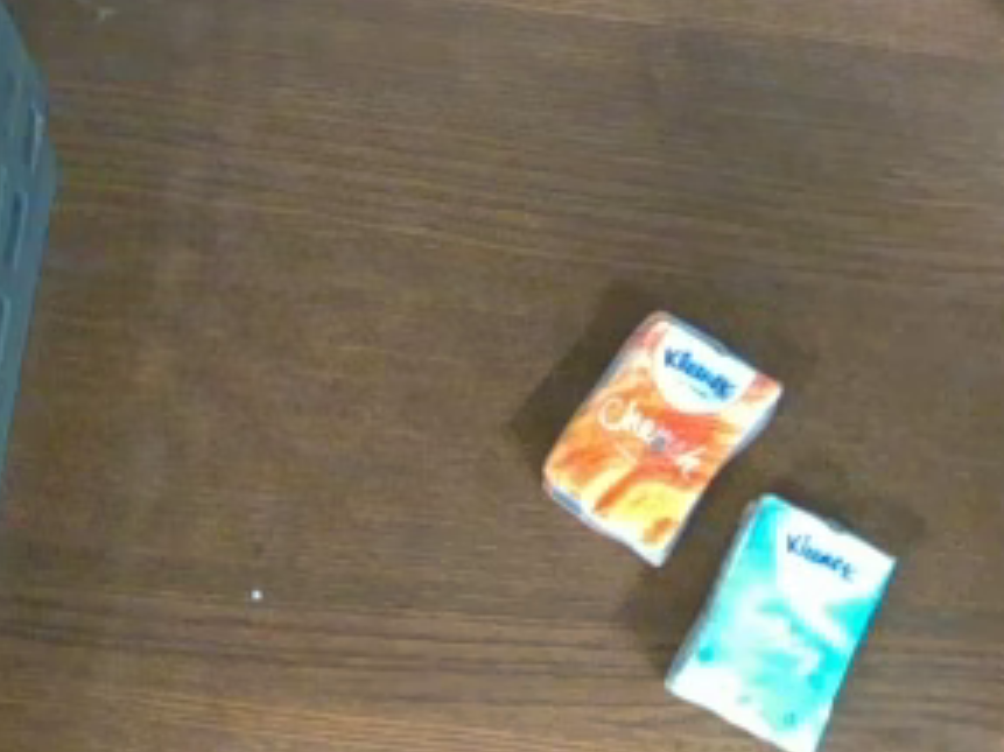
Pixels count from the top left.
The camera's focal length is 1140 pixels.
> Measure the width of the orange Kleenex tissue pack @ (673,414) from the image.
To grasp the orange Kleenex tissue pack @ (673,414), the gripper must open about 0.050 m.
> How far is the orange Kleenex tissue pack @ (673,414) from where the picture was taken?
The orange Kleenex tissue pack @ (673,414) has a depth from the camera of 0.398 m.
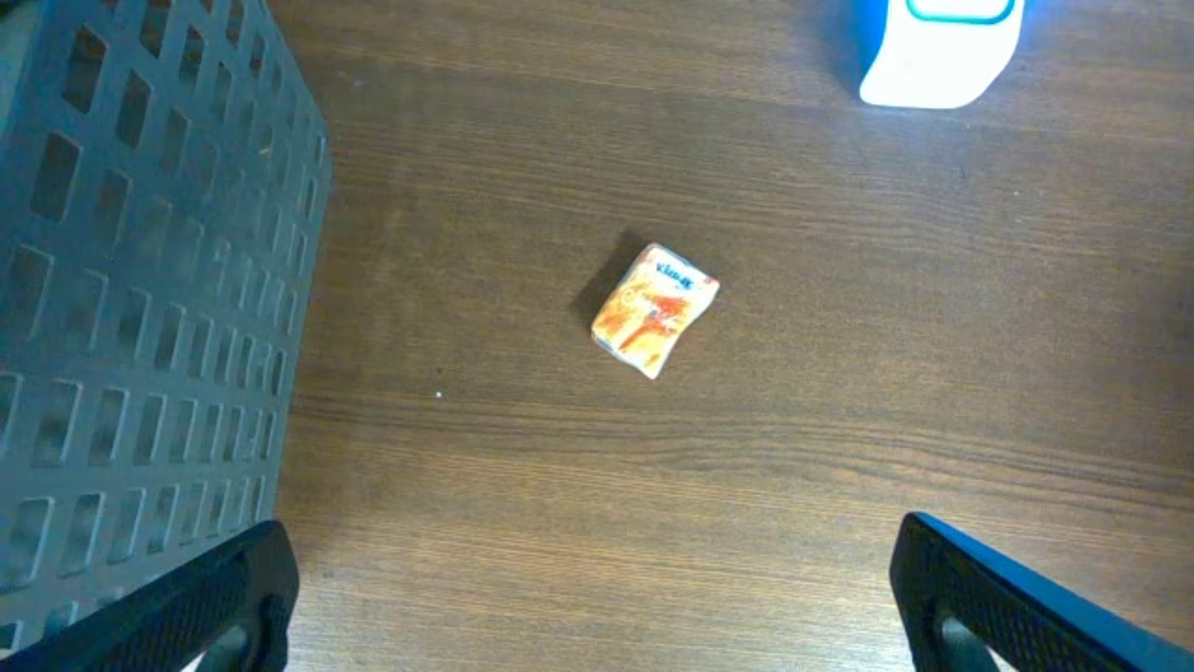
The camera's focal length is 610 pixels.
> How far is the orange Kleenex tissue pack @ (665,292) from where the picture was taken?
The orange Kleenex tissue pack @ (665,292) has a depth from the camera of 0.399 m.
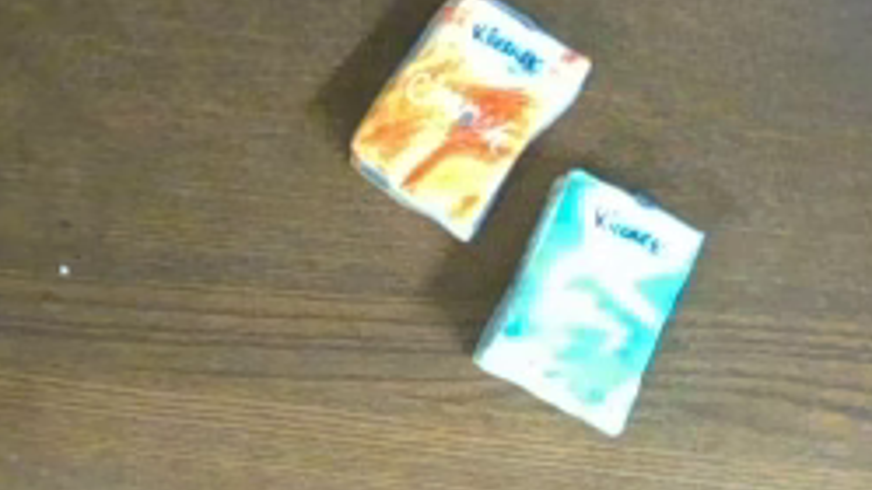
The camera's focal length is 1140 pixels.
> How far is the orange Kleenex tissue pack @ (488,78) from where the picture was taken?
The orange Kleenex tissue pack @ (488,78) has a depth from the camera of 0.399 m.
